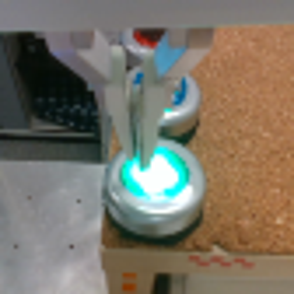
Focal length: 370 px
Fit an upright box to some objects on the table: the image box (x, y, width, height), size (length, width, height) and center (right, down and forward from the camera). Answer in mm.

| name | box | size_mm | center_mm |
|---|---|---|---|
| silver round push button | [105, 140, 101, 98] | [66, 59, 38] | [6, 33, 252] |

